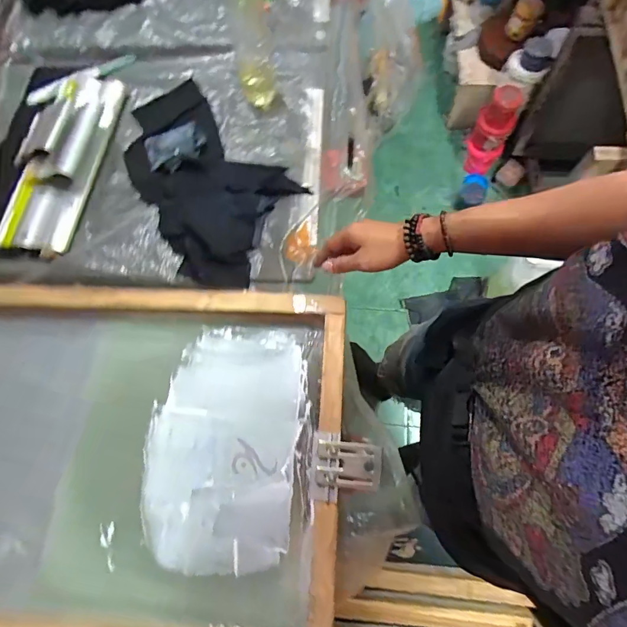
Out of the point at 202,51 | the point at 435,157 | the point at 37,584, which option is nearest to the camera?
the point at 37,584

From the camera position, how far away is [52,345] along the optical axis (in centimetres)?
63.8

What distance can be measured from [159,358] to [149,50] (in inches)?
26.28

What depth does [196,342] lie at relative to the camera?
63.4cm

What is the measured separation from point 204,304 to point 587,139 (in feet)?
5.582

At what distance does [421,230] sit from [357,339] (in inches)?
41.53

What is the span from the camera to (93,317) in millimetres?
644

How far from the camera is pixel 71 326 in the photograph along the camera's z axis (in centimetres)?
64.5

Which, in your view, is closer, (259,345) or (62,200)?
(259,345)

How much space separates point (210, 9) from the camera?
0.899 m

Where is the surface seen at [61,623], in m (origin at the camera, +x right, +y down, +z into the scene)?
(-0.302, 0.371, 0.504)

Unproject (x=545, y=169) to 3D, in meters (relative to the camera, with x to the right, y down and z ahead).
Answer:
(0.931, -0.579, 1.695)

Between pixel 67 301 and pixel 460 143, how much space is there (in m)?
1.692

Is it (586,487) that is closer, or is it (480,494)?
(586,487)

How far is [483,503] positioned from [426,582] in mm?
703

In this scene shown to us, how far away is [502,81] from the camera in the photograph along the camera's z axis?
1602 mm

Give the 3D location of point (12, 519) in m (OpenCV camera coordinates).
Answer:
(-0.410, 0.280, 0.573)

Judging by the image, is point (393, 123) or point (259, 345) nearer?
point (259, 345)

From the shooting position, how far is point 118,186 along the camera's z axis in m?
0.749

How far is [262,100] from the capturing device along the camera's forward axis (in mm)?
791

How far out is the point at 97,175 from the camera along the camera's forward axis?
747mm

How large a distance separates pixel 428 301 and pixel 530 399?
129.4cm

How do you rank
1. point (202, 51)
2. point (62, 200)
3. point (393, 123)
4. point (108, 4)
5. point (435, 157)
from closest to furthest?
1. point (62, 200)
2. point (202, 51)
3. point (108, 4)
4. point (393, 123)
5. point (435, 157)
